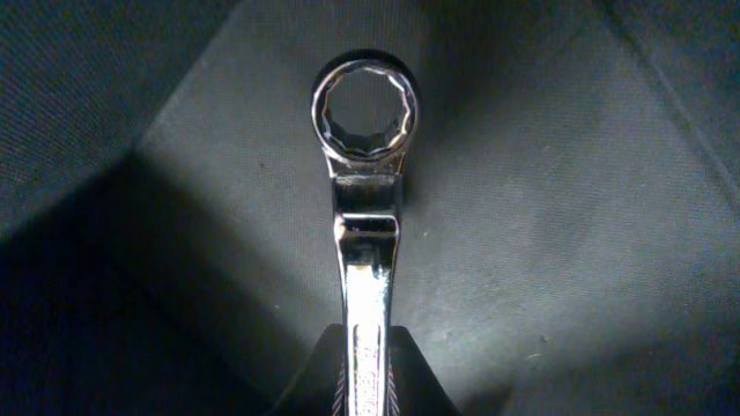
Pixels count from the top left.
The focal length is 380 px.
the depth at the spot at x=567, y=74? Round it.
Its depth is about 9 cm.
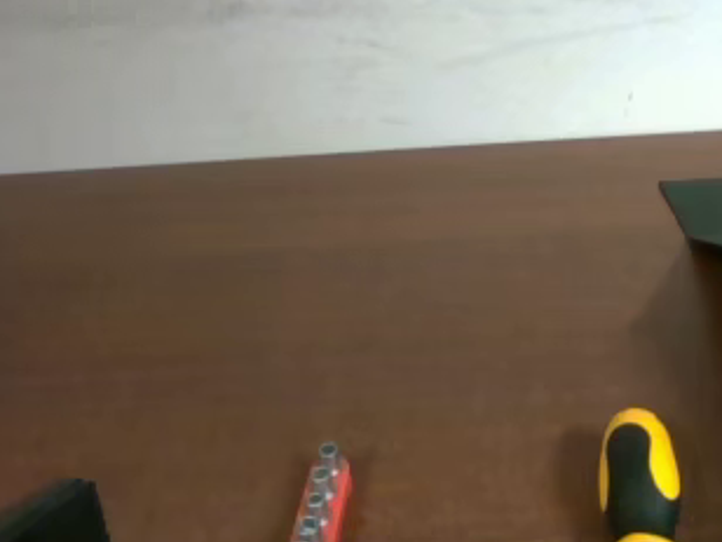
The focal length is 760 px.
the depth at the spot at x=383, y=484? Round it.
Its depth is about 33 cm.
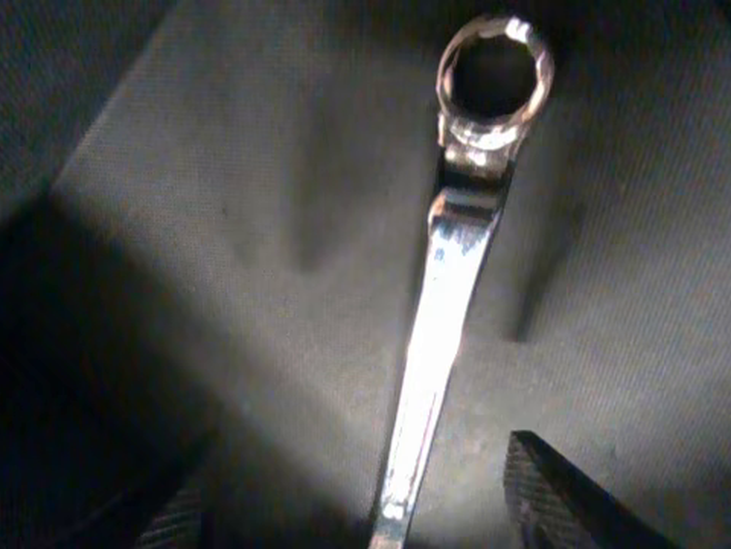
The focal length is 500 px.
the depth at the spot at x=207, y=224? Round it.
Its depth is about 11 cm.
